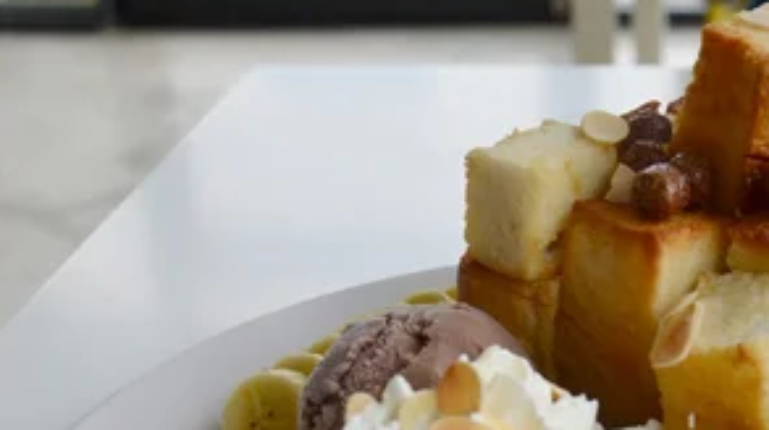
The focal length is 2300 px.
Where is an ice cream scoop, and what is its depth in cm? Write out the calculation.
Location: (392, 357)
Edge pixels: (303, 407), (484, 313)
Apparent size = √((484 - 303)² + (407 - 313)²) = 204 px
True size ≈ 5.3 cm
Depth = focal length × true size / apparent size = 2300 × 5.3 / 204 = 59.8 cm
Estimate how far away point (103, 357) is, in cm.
70.2
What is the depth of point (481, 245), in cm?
62.6
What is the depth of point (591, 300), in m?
0.61
